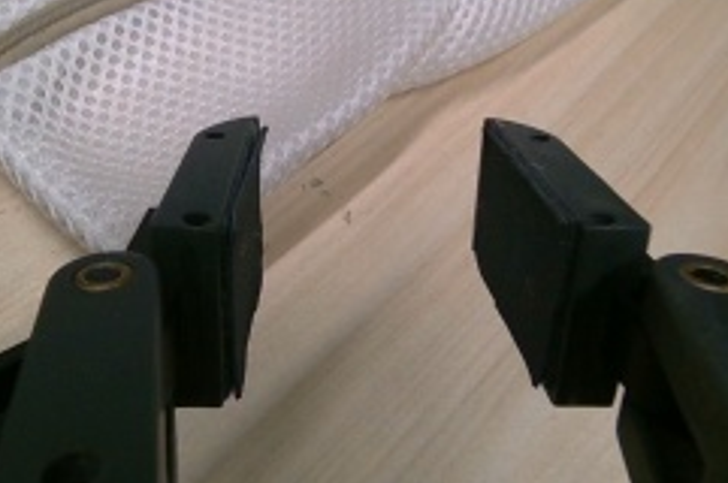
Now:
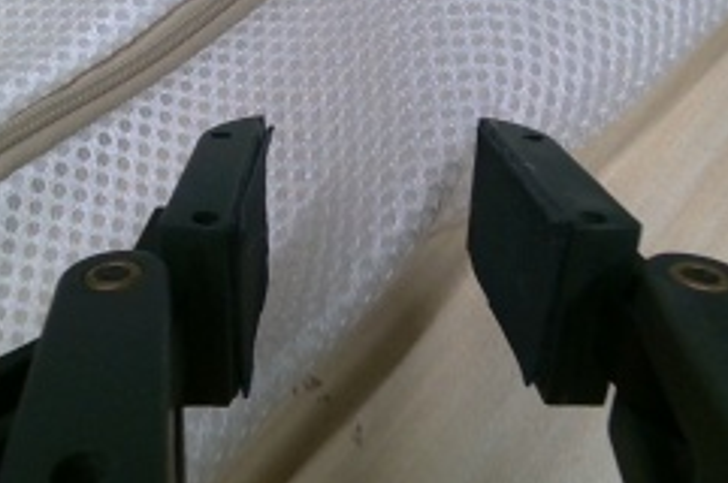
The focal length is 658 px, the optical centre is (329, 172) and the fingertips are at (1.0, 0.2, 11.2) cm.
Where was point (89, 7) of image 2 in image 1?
out of view
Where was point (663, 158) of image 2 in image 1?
[571, 64]
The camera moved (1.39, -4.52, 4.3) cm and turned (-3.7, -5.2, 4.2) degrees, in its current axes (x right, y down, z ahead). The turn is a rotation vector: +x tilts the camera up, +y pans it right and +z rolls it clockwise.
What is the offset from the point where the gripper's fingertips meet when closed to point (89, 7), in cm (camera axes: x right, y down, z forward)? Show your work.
Same point in image 1: out of view, so can't triangulate
Depth by eye ~ 13.7 cm
Right of the camera = (x - centre x) * depth / focal length = (89 - 329) * 13.7 / 658 = -5.0 cm
Down from the camera = (y - centre y) * depth / focal length = (7 - 172) * 13.7 / 658 = -3.4 cm
Offset = (right, down, depth) - fingertips = (-5.0, -3.4, 13.7) - (1.0, 0.2, 11.2) = (-6.0, -3.6, 2.5) cm
If I closed now, would that point be between the fingertips? no
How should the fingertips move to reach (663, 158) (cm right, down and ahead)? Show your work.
Same point in image 1: (571, 64)
Lens distortion: small
With the camera's turn undone = (571, 64) rotated by (3.7, 5.2, -4.2) degrees = (635, -6)
Shift in y = -6 - 158 = -164 px
Pixels from centre = -6 - 172 = -178 px
Depth = (focal length * move down - pixels from centre * move ahead) / shift = (658 * (-4.52) - (-178) * 4.3) / (-164) = (-2974.16 - (-765.4)) / (-164) = -2208.76 / (-164) = 13.5 cm
Right of the camera = (x - centre x) * depth / focal length = (663 - 329) * 13.5 / 658 = 6.9 cm
Down from the camera = (y - centre y) * depth / focal length = (158 - 172) * 13.5 / 658 = -0.3 cm
Offset = (right, down, depth) - fingertips = (6.9, -0.3, 13.5) - (1.0, 0.2, 11.2) = (5.9, -0.5, 2.3) cm
If I closed now, would that point be between the fingertips? no
